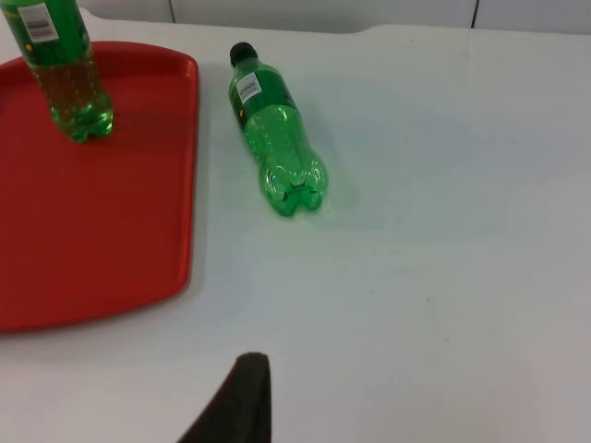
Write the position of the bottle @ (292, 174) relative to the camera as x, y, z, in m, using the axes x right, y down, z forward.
(-0.002, -0.054, 0.485)
